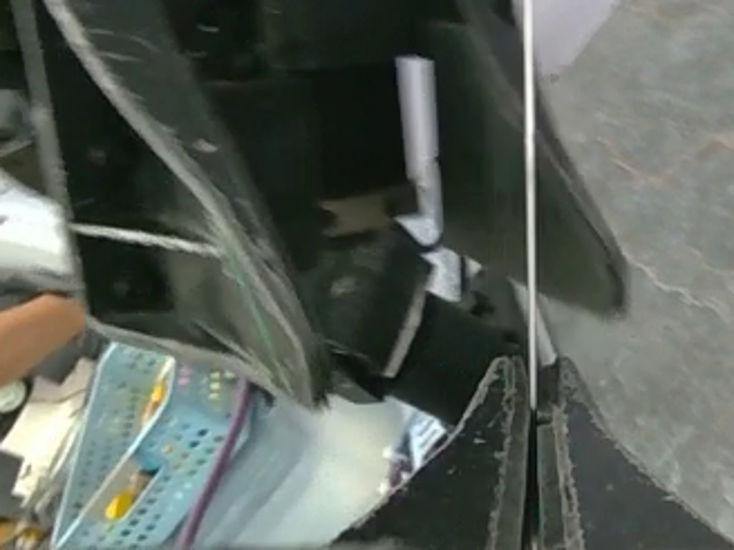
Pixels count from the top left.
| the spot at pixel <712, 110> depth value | 0.508 meters |
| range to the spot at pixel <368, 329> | 0.484 meters |
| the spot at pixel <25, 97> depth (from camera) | 0.344 meters |
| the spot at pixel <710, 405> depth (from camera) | 0.405 meters |
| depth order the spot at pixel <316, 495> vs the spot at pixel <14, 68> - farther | The spot at pixel <316, 495> |
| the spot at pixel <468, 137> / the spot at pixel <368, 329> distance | 0.257 meters |
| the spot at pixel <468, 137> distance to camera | 0.236 meters |
